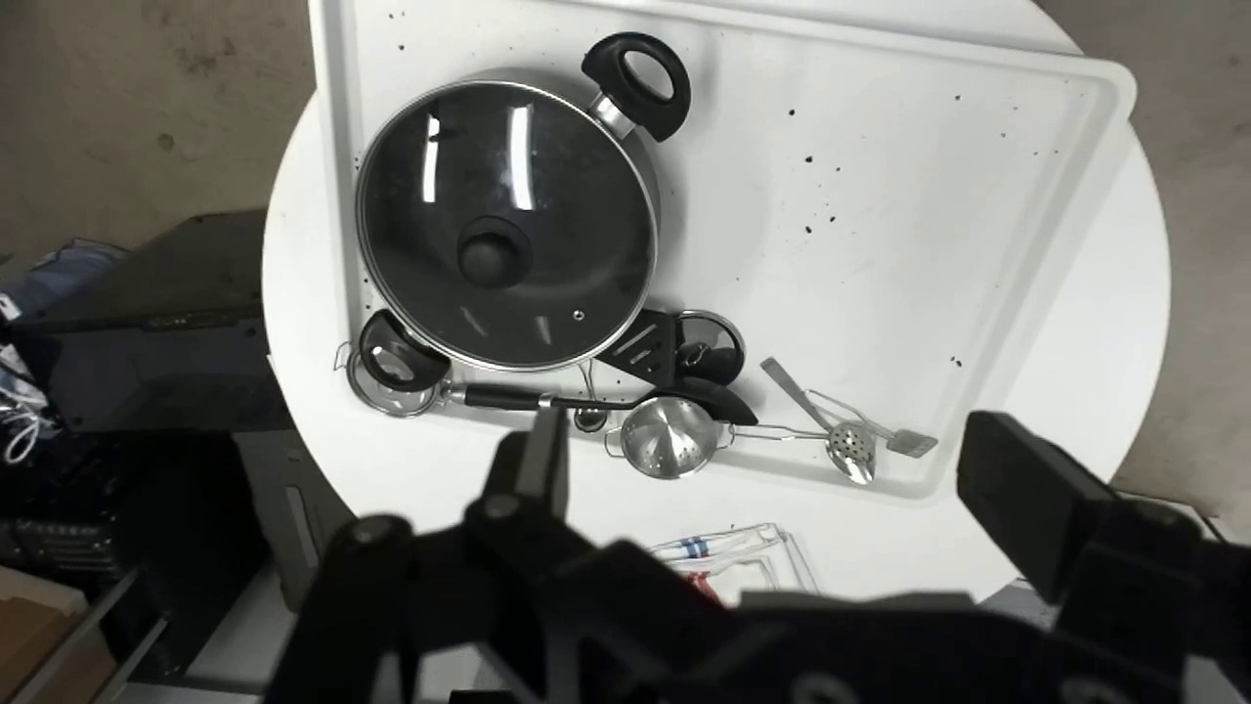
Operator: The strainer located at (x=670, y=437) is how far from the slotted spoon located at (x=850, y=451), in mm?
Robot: 179 millimeters
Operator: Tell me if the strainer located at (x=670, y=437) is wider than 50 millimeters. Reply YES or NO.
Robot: YES
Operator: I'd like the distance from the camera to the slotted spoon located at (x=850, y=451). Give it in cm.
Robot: 70.7 centimeters
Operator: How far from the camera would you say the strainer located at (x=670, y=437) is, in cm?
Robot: 69.7 centimeters
